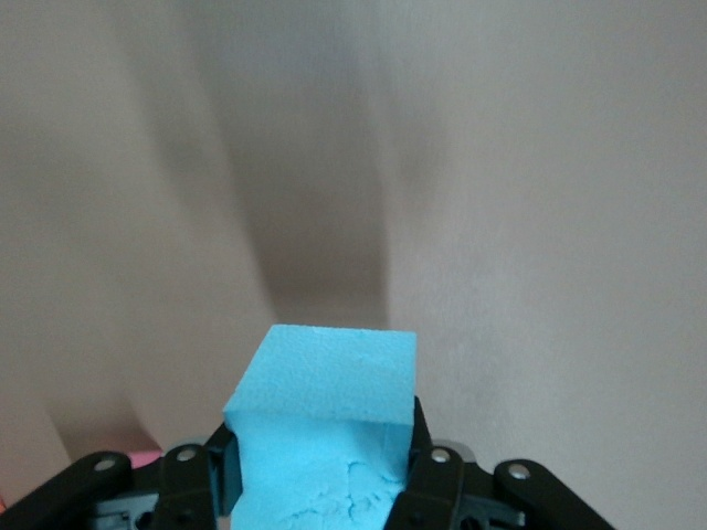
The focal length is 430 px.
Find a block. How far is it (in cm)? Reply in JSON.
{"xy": [320, 409], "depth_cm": 12.4}
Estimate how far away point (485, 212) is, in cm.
21.7
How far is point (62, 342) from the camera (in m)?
0.264
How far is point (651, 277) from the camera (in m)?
0.219
